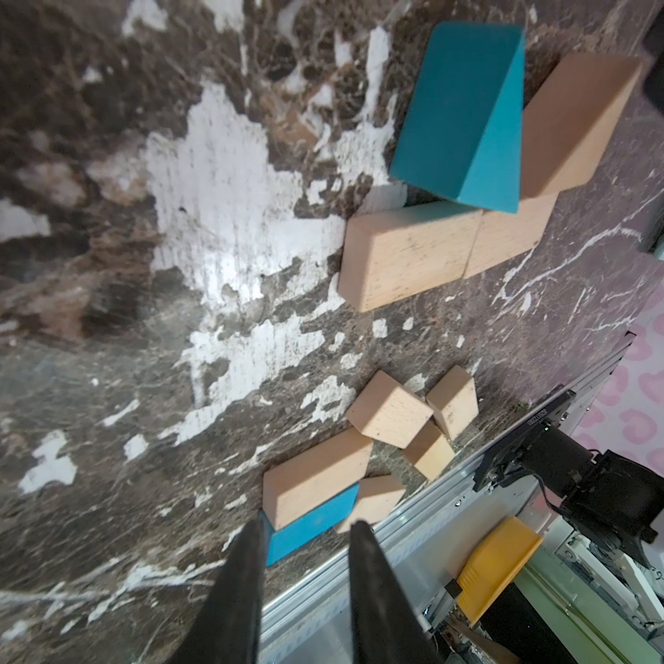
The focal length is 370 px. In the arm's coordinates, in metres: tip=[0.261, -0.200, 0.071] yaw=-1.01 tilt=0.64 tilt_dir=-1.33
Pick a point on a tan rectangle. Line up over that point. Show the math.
Tan rectangle: pixel (306, 480)
Going straight down, the gripper lands at: (212, 394)
Gap right in the picture ≈ 0.030 m
Gap up in the picture ≈ -0.063 m
Picture right, in the arm's axes = (cos(yaw), sin(yaw)) = (cos(-1.01), sin(-1.01)) = (0.532, -0.847)
Picture up, in the arm's axes = (-sin(yaw), cos(yaw)) = (0.847, 0.532)
Move = gap right * picture right + gap up * picture up = 0.030 * (0.532, -0.847) + (-0.063) * (0.847, 0.532) = (-0.037, -0.059) m
New position = tip + move = (0.261, -0.200) + (-0.037, -0.059) = (0.224, -0.259) m
Length of the move = sqrt((-0.037)^2 + (-0.059)^2) = 0.070 m
Lined up to begin with (within 0.02 m)? 0.070 >= 0.02, so no
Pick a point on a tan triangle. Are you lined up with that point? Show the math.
Tan triangle: pixel (572, 112)
Going straight down, the gripper lands at: (212, 394)
Gap right in the picture ≈ 0.150 m
Gap up in the picture ≈ 0.073 m
Picture right, in the arm's axes = (cos(yaw), sin(yaw)) = (cos(-1.01), sin(-1.01)) = (0.532, -0.847)
Picture up, in the arm's axes = (-sin(yaw), cos(yaw)) = (0.847, 0.532)
Move = gap right * picture right + gap up * picture up = 0.150 * (0.532, -0.847) + 0.073 * (0.847, 0.532) = (0.142, -0.088) m
New position = tip + move = (0.261, -0.200) + (0.142, -0.088) = (0.403, -0.288) m
Length of the move = sqrt(0.142^2 + (-0.088)^2) = 0.167 m
Lined up (within 0.02 m)? 0.167 >= 0.02, so no
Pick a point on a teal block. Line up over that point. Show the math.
Teal block: pixel (458, 153)
Going straight down, the gripper lands at: (212, 394)
Gap right in the picture ≈ 0.077 m
Gap up in the picture ≈ 0.070 m
Picture right, in the arm's axes = (cos(yaw), sin(yaw)) = (cos(-1.01), sin(-1.01)) = (0.532, -0.847)
Picture up, in the arm's axes = (-sin(yaw), cos(yaw)) = (0.847, 0.532)
Move = gap right * picture right + gap up * picture up = 0.077 * (0.532, -0.847) + 0.070 * (0.847, 0.532) = (0.100, -0.028) m
New position = tip + move = (0.261, -0.200) + (0.100, -0.028) = (0.361, -0.228) m
Length of the move = sqrt(0.100^2 + (-0.028)^2) = 0.104 m
Lined up to begin with (within 0.02 m)? 0.104 >= 0.02, so no
